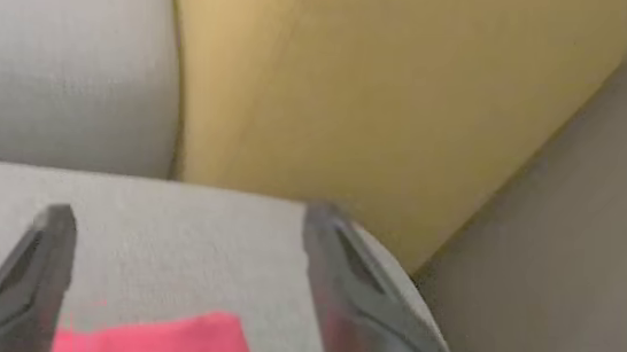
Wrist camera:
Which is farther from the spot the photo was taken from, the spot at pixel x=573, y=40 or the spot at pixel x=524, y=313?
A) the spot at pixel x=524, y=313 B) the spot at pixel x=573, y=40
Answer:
A
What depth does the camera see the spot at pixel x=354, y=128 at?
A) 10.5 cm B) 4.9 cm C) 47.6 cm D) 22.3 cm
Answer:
C
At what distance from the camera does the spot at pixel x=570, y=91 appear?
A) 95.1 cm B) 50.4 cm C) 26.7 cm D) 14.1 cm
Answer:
B
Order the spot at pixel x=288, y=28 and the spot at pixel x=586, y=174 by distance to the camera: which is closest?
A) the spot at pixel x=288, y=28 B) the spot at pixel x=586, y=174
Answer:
A
